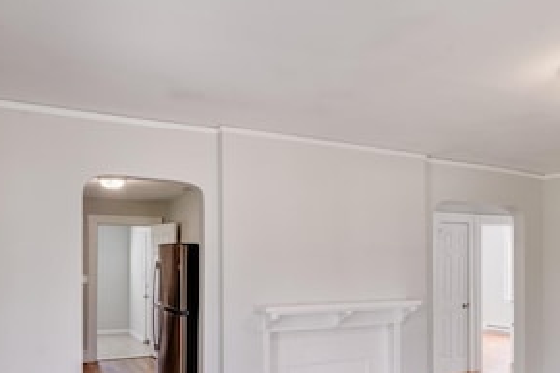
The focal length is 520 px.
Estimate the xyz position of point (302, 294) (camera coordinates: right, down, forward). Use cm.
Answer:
(18, 86, 401)

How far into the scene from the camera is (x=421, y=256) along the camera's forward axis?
456 centimetres

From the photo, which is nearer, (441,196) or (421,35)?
(421,35)

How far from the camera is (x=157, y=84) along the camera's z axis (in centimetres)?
298

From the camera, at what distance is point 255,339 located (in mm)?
3782

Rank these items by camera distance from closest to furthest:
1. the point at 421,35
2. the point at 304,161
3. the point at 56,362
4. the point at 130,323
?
the point at 421,35
the point at 56,362
the point at 304,161
the point at 130,323

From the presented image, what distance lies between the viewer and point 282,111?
345 cm

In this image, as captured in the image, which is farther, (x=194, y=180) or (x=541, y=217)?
(x=541, y=217)

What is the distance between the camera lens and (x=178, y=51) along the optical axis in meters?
2.54

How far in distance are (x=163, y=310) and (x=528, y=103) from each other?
3.59m

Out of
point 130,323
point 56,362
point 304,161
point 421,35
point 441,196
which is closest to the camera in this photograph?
point 421,35

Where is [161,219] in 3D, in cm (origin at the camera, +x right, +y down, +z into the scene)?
(-173, 53, 791)

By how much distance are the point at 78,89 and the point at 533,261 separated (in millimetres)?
4615

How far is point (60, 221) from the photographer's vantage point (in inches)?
132

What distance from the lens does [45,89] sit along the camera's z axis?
3.11 m

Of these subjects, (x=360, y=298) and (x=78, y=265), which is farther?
(x=360, y=298)

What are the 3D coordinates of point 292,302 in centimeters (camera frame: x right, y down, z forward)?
(11, 91, 396)

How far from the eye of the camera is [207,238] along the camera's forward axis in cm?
376

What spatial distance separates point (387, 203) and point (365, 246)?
425mm

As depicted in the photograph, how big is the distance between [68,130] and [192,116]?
77 cm

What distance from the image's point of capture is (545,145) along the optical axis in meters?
4.26

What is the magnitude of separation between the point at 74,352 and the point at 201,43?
6.91 ft

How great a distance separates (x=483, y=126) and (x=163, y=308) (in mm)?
3262
